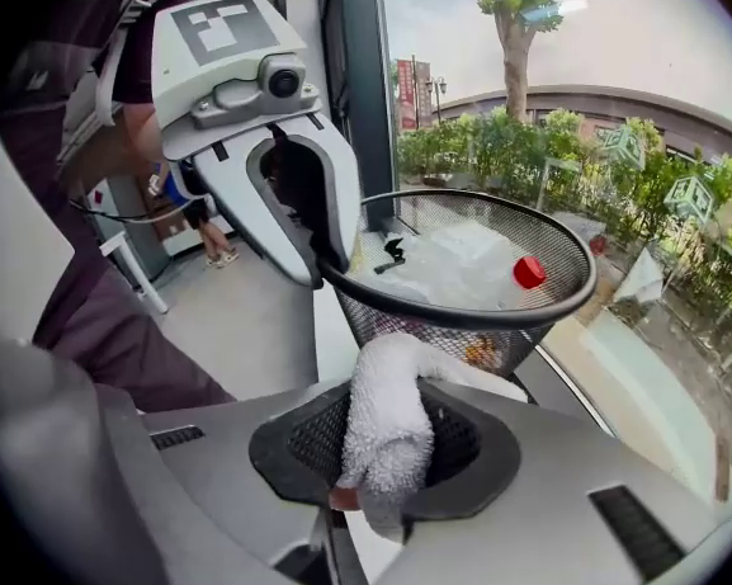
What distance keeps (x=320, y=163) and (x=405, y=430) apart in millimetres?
150

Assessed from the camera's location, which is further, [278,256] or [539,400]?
[539,400]

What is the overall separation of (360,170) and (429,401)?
2.252 ft

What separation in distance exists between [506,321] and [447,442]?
6.1cm

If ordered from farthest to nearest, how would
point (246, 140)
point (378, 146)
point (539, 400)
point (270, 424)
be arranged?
point (378, 146)
point (539, 400)
point (246, 140)
point (270, 424)

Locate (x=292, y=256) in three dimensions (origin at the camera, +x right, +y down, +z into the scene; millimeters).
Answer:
(-39, -18, 97)

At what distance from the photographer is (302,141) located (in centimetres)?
10.0

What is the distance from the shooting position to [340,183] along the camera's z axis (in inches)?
4.42

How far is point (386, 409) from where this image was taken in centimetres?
7.0

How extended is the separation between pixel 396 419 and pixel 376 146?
700 mm

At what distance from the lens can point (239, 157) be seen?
0.272 feet

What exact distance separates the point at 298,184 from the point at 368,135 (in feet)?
1.838

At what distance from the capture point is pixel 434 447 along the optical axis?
6.7cm

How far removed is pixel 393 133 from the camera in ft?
1.647

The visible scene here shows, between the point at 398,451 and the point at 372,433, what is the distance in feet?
0.045

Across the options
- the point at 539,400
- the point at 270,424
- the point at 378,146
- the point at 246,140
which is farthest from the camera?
the point at 378,146

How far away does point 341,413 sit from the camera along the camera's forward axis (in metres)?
0.081

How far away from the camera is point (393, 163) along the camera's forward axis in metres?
0.565

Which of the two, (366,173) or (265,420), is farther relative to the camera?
(366,173)

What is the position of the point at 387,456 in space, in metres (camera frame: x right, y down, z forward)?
(0.007, 0.066, 0.064)

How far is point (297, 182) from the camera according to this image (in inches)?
5.20

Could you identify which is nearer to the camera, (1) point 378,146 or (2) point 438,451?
(2) point 438,451

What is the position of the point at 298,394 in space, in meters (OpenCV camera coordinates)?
(-0.030, 0.045, 0.079)
